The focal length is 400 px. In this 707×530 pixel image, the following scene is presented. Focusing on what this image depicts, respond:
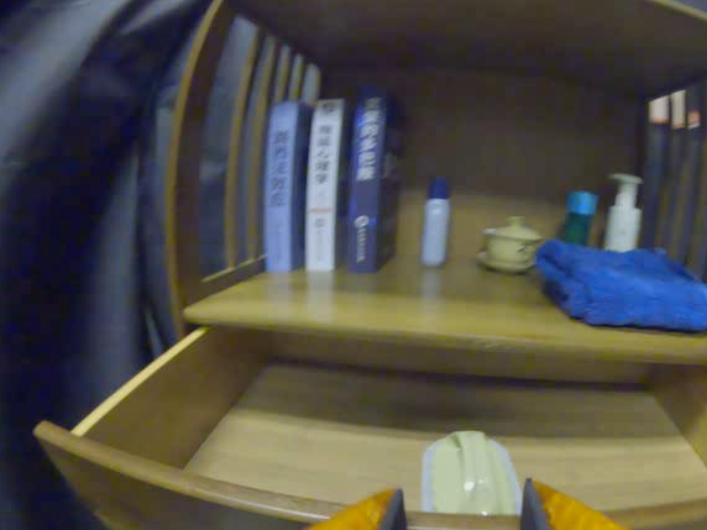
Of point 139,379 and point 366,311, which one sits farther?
point 366,311

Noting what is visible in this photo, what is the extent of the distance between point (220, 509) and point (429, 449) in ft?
0.688

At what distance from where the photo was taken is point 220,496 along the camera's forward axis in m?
0.141

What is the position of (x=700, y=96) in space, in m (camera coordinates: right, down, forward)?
(0.396, -0.283, 0.330)

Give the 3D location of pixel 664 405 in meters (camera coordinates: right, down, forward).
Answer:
(0.344, 0.172, 0.328)

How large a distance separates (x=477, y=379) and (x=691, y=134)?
1.498 ft

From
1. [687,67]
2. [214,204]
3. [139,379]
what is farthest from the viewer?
[214,204]

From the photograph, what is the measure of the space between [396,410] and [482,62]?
1.858ft

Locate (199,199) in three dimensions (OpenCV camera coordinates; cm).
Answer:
(-14.8, -7.5, 36.2)

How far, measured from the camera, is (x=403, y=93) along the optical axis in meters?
0.606

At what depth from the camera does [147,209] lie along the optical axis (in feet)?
2.197

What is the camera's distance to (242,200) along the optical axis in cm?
46.2

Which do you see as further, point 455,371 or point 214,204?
point 214,204

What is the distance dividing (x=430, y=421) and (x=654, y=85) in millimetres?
614

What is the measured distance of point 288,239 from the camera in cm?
50.4

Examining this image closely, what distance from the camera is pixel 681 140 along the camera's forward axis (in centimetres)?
38.0

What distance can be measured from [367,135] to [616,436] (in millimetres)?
475

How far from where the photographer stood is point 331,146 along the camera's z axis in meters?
0.487

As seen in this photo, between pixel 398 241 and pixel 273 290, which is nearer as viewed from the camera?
pixel 273 290

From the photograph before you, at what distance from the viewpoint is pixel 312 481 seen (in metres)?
0.277

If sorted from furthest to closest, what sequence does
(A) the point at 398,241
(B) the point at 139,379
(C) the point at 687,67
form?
(A) the point at 398,241
(C) the point at 687,67
(B) the point at 139,379

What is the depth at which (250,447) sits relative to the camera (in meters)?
0.321

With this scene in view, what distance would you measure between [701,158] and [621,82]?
22.0 cm
